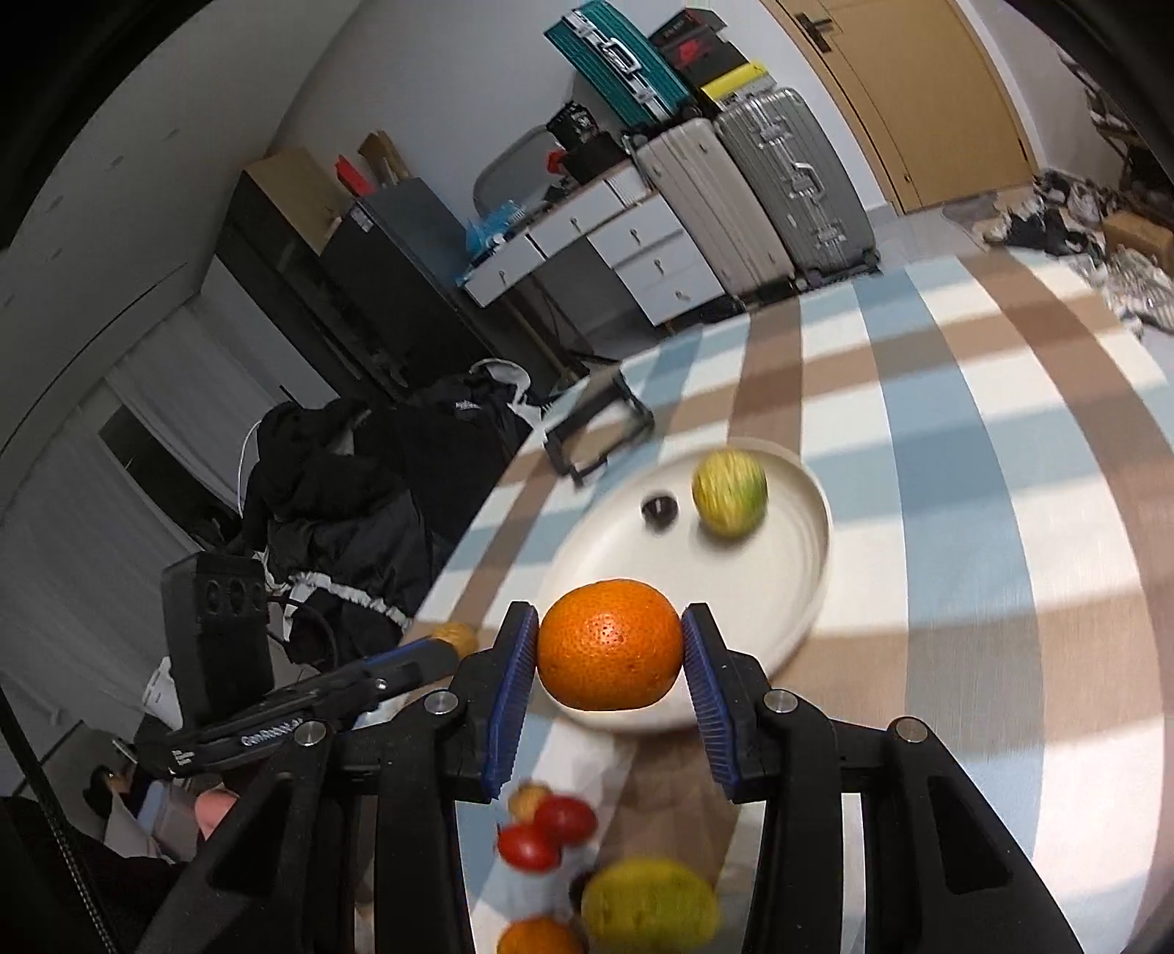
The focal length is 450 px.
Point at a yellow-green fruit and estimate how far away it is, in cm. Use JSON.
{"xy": [731, 478], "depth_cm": 24.1}
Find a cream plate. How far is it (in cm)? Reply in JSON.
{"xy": [764, 584], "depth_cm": 23.2}
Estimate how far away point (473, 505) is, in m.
0.80
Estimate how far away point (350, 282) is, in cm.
186.4
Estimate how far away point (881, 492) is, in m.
0.22
